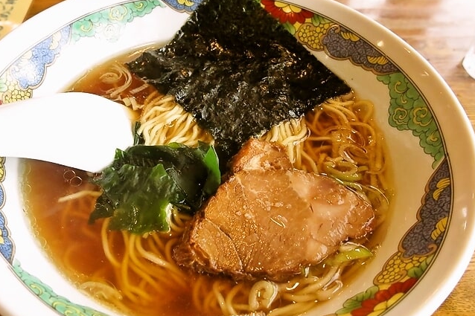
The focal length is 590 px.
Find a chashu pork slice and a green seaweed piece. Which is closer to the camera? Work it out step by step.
Chashu pork slice: pixel (272, 219), depth ≈ 23.0 cm
Green seaweed piece: pixel (237, 69), depth ≈ 29.6 cm
Compare the depths: 23.0 < 29.6
Closer: chashu pork slice
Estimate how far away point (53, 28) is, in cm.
27.4
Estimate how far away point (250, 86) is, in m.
0.289
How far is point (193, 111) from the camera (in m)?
0.290
